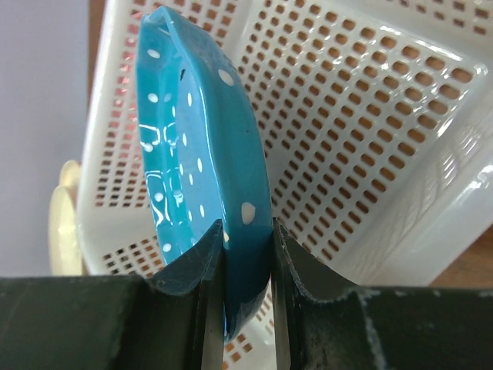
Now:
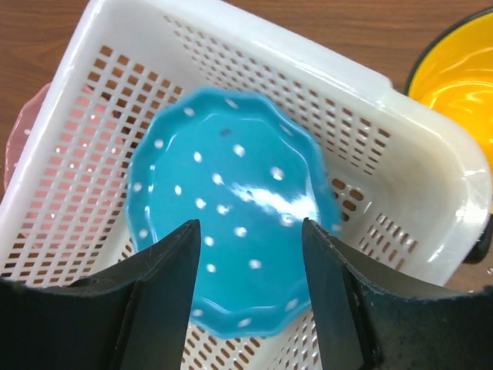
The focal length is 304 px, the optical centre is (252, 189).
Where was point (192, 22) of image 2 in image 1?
out of view
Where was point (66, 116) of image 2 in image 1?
[121, 16]
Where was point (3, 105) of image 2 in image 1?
hidden
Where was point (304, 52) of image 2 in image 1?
out of view
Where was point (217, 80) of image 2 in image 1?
out of view
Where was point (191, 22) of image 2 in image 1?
out of view
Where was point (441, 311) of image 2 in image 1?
on the gripper
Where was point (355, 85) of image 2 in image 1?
out of view
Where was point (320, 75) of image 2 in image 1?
out of view
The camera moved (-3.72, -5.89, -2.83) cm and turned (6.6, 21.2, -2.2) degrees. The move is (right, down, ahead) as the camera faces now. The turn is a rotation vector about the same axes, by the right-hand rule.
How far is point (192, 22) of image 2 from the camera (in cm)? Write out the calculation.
In image 1: out of view, so can't triangulate
Estimated depth ≈ 17.6 cm
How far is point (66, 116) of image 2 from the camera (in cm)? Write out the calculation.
In image 1: (121, 16)
Lens distortion: small
Without the rotation = (121, 16) rotated by (-6.6, -21.2, 2.2) degrees = (-22, 13)
Shift in y = 13 − 116 = -103 px
Pixels from centre = 13 − 189 = -176 px
Depth = (focal length × move down − pixels from centre × move ahead) / shift = (304 × (-5.89) − (-176) × (-2.83)) / (-103) = (-1790.56 − 498.08) / (-103) = -2288.64 / (-103) = 22.2 cm
